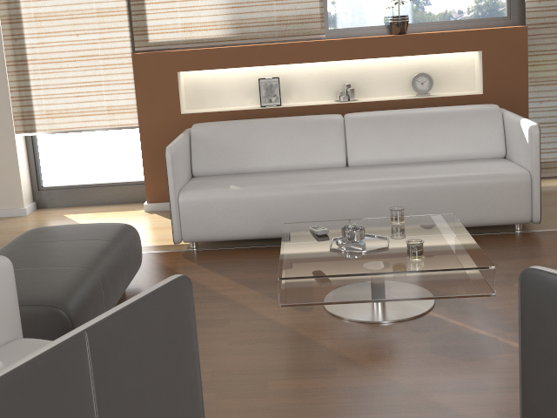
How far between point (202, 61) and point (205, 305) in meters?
2.40

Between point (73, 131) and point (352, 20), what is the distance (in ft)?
7.59

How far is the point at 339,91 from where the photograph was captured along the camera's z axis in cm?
593

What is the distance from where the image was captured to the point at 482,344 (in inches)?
126

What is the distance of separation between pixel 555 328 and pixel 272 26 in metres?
4.05

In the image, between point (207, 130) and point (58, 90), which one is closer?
point (207, 130)

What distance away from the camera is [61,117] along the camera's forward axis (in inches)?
232

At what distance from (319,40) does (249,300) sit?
253cm

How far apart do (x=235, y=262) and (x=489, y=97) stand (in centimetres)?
241

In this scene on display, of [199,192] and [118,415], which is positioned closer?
[118,415]

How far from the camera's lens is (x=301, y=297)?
3.27 metres

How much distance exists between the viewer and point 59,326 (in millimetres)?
3067

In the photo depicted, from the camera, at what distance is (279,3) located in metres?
5.62

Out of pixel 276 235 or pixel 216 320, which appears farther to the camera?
pixel 276 235

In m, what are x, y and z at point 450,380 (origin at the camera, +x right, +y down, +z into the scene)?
(0.64, 0.63, 2.92)

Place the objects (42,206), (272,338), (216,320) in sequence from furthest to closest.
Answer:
(42,206) > (216,320) > (272,338)

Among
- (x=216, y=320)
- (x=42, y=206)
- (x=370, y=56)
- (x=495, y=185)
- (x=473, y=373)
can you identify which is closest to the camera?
(x=473, y=373)

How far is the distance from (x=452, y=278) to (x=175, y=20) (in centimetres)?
332

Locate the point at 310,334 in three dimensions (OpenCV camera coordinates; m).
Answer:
(0.14, 0.55, 3.42)

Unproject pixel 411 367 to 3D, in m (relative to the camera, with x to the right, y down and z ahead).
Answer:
(0.52, 0.61, 3.05)

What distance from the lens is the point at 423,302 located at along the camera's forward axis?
12.0ft

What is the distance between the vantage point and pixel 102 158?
6223 mm

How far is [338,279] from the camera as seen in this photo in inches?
128
